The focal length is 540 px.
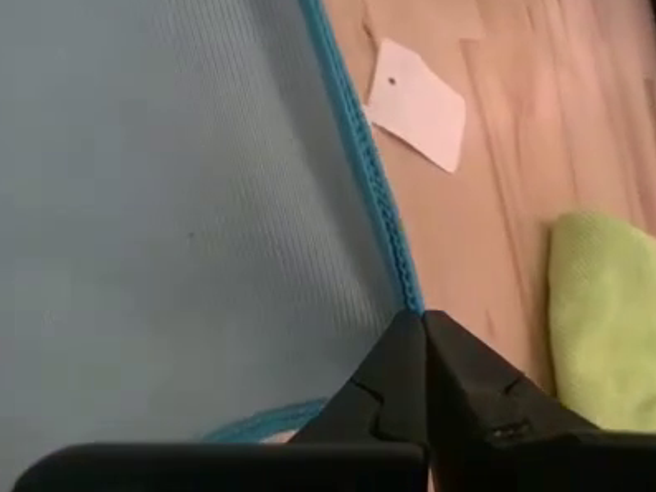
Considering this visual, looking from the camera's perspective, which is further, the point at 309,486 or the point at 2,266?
the point at 2,266

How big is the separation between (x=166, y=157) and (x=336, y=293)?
2.37 inches

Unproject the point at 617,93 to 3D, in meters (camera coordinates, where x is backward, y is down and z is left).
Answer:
(-0.314, -0.093, -0.177)

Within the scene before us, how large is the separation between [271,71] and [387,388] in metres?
0.114

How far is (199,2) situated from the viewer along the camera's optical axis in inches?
5.74

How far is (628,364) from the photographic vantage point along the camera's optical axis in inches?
9.54

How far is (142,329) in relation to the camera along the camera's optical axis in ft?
0.421

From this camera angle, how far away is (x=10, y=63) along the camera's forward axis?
4.61 inches

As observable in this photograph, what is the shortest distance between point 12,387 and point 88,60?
74 millimetres

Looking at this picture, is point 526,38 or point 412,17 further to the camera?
point 526,38

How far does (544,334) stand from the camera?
0.236m

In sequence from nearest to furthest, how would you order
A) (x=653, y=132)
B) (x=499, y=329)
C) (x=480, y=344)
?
(x=480, y=344), (x=499, y=329), (x=653, y=132)

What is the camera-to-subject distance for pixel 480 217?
214 millimetres

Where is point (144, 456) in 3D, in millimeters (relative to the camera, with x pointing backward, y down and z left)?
(-35, 14, 12)

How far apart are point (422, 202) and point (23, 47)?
0.128 m

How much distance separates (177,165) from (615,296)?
197 millimetres

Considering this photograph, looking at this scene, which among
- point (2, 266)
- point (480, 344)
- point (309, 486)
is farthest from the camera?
point (2, 266)

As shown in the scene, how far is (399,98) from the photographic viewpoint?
0.626 feet

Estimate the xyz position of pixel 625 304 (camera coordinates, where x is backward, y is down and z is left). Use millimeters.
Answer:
(-239, 27, -138)

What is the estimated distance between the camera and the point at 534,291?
233mm

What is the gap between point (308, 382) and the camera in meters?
0.150

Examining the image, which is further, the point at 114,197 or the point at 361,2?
the point at 361,2

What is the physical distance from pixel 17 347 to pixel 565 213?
0.218 meters
